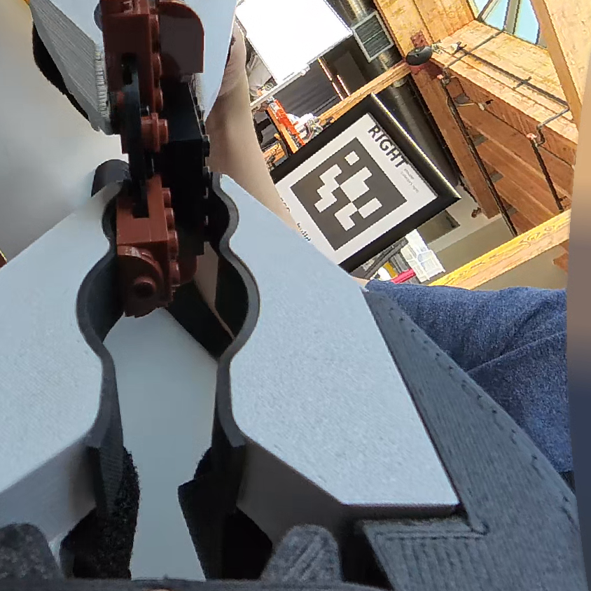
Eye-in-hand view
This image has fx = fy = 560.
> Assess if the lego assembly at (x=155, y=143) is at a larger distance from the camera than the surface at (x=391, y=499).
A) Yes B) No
A) Yes
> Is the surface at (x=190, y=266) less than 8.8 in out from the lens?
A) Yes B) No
A) Yes
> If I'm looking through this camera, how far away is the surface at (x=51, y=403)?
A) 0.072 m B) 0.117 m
A) 0.072 m
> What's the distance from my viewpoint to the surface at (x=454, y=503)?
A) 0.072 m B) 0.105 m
A) 0.072 m
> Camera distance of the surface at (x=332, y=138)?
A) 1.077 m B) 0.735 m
A) 1.077 m
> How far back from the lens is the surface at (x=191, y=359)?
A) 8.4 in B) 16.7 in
B) 16.7 in
